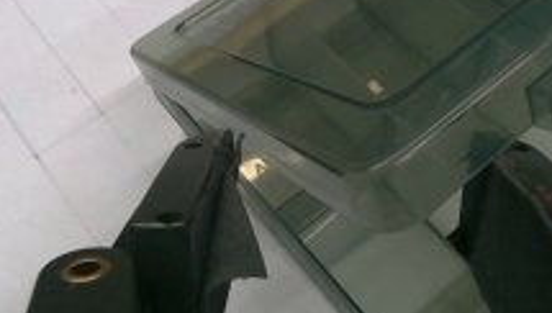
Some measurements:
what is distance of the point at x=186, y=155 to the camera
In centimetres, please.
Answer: I'd estimate 9.8 cm.
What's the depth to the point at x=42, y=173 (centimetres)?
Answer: Roughly 21.7 cm.
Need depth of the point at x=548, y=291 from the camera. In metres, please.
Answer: 0.075 m, roughly.
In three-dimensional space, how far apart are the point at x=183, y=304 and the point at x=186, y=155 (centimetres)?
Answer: 2.9 cm or so.
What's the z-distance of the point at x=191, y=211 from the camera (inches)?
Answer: It's 3.1 in away.
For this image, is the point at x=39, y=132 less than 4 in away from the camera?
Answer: No.
